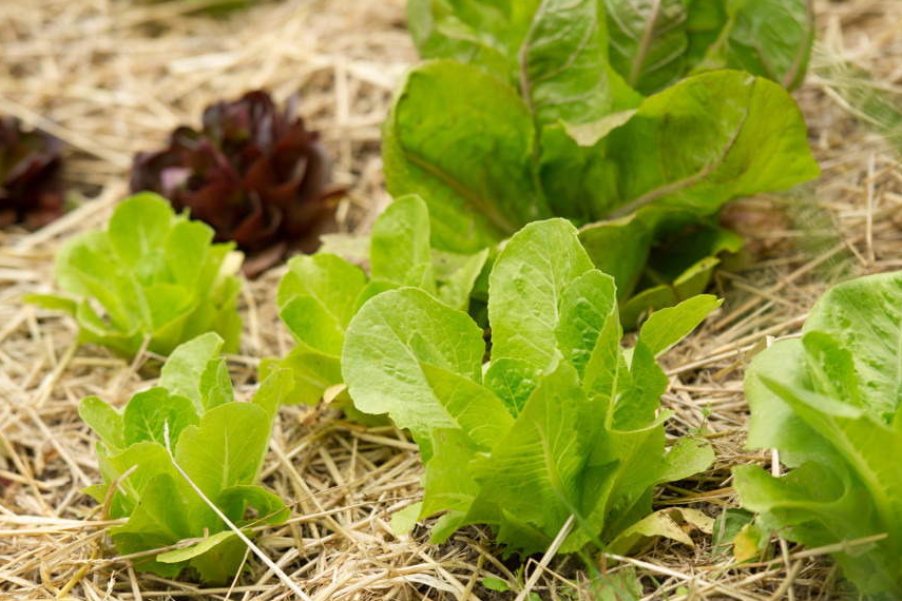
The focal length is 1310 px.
Question: what is distance of pixel (161, 528) to the camera
(Unit: metres)
Answer: Roughly 0.76m

Question: camera to the glossy green leaf located at (463, 154) distance pls
(Unit: metres)
Answer: Roughly 0.90m

Question: How far into the scene is pixel (591, 469), counting from the camera (metres)?
Answer: Roughly 0.71m

Question: Please report the distance between the lens and pixel (155, 595). (Unit: metres)
Answer: Roughly 0.77m

Question: Estimate the real-world distance between pixel (155, 595) and the glossy green leaf located at (463, 154). (Unit: metres)
Answer: Roughly 0.36m

Question: Depth to pixel (676, 173), please. (Unit: metres)
Answer: Roughly 0.85m

